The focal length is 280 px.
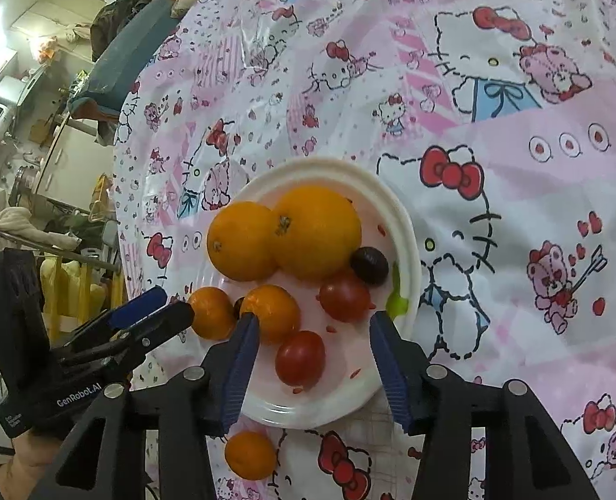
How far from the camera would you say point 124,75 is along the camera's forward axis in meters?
0.383

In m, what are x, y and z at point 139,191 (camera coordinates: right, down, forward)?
(-0.291, -0.100, 0.420)

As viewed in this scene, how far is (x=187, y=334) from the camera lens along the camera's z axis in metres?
0.270

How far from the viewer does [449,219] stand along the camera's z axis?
0.147 metres

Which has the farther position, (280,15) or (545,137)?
(280,15)

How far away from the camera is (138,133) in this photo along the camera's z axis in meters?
0.398

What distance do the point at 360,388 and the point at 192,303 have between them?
143 millimetres

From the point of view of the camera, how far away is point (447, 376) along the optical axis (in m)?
0.072

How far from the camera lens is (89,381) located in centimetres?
10.5

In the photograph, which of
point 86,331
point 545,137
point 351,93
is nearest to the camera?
point 545,137

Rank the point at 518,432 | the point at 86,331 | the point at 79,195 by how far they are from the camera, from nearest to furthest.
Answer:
the point at 518,432
the point at 86,331
the point at 79,195

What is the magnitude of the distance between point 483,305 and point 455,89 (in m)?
0.148

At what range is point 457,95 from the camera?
157 millimetres

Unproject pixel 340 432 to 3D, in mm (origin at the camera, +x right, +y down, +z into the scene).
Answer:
(21, 122, 160)

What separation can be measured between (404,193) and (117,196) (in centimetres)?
46.6

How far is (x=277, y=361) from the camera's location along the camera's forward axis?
0.178 m

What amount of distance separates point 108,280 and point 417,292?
85.50 inches

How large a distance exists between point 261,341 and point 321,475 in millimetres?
113

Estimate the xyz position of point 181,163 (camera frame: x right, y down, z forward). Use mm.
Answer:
(-174, -118, 349)

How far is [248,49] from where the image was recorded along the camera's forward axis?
0.336 meters

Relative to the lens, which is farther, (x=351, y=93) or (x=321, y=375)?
(x=351, y=93)

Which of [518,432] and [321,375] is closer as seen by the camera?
[518,432]

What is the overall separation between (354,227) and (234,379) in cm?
11.9
